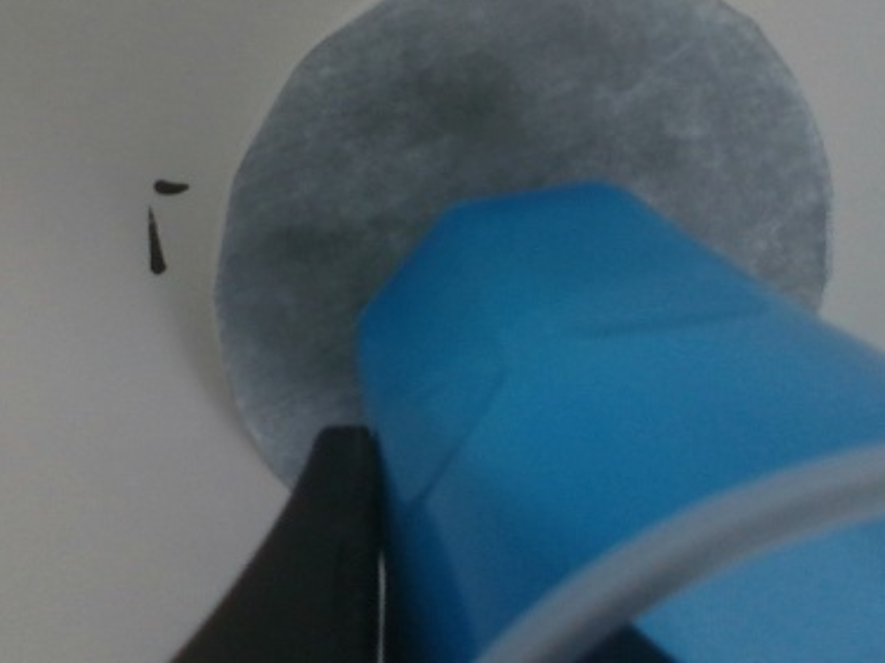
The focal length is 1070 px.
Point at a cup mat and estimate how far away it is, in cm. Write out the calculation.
Location: (392, 121)
Edges: (214, 276), (796, 81)
Size in the image = √((796 - 214)² + (276 - 81)²) = 614 px
Physical size ≈ 7.7 cm
Distance = focal length · physical size / size in the image = 1070 · 7.7 / 614 = 13.4 cm
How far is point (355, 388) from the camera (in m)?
0.136
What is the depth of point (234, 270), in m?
0.133
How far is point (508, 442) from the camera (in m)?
0.114
